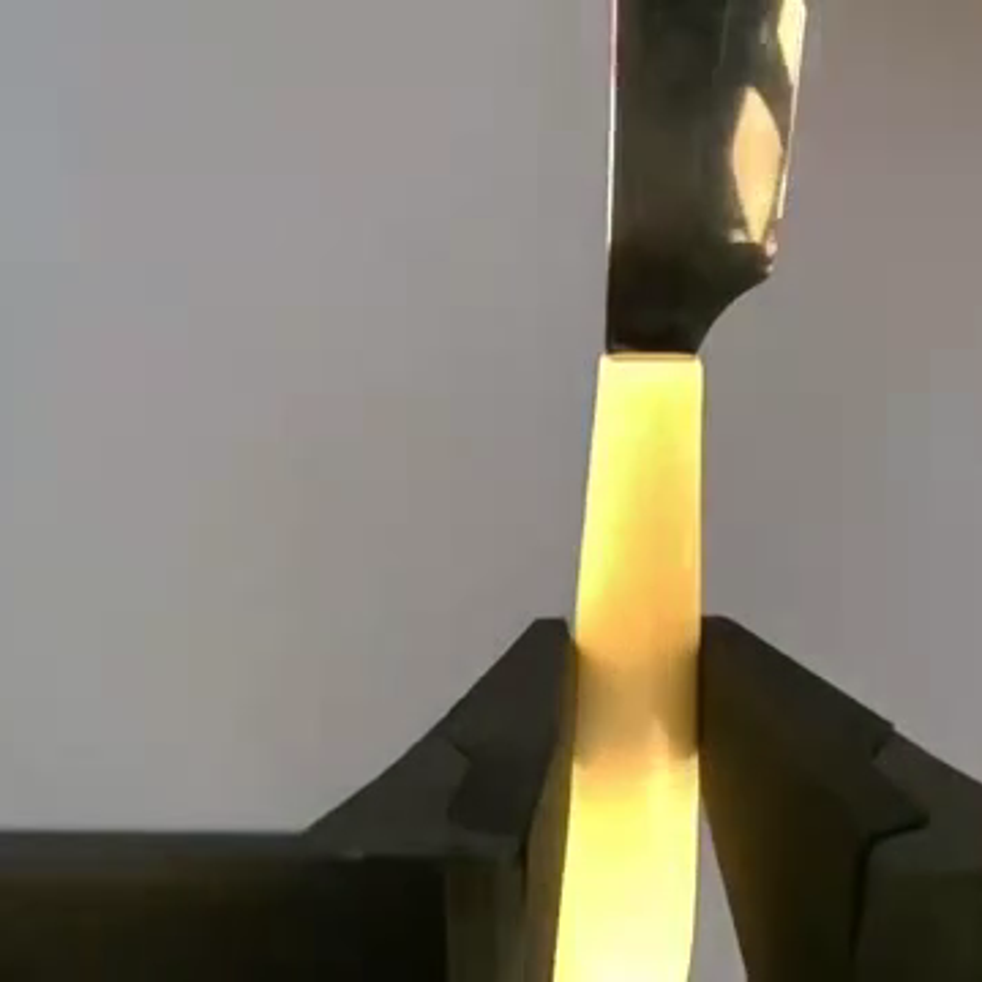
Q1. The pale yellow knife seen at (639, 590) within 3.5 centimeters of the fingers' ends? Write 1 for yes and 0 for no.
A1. 1

